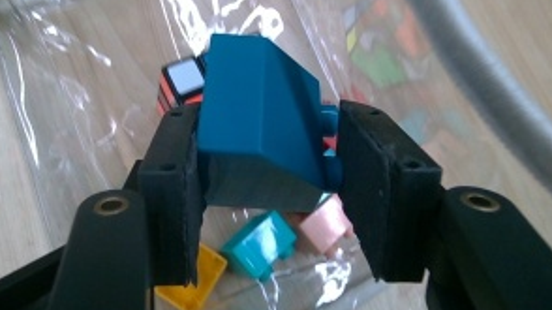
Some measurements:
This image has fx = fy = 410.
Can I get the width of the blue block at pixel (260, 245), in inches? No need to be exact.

1 inch

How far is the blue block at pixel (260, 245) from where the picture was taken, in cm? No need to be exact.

21 centimeters

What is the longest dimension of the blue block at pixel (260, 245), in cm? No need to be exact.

3 centimeters

